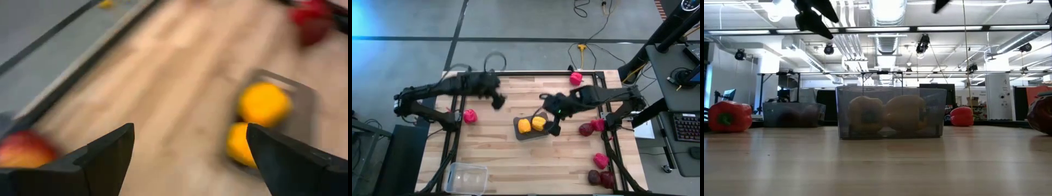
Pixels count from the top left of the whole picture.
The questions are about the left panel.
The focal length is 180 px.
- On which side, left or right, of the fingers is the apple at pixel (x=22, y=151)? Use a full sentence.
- The lateral correction needed for the apple at pixel (x=22, y=151) is to the left.
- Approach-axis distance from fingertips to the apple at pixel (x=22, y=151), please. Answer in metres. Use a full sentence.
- The forward offset of the apple at pixel (x=22, y=151) from the gripper's fingertips along the gripper's axis is 0.121 metres.
